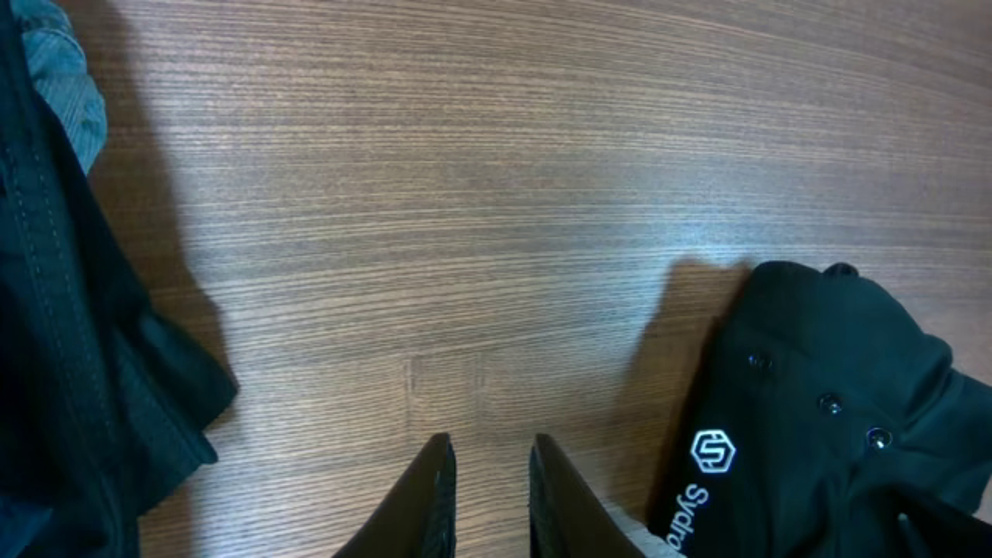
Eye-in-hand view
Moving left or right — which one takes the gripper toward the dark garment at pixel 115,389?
left
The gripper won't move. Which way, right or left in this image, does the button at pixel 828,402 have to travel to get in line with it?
left
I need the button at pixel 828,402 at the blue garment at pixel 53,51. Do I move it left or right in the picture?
left
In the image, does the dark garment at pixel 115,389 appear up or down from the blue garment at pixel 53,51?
down
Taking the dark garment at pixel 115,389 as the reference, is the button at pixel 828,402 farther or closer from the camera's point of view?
farther
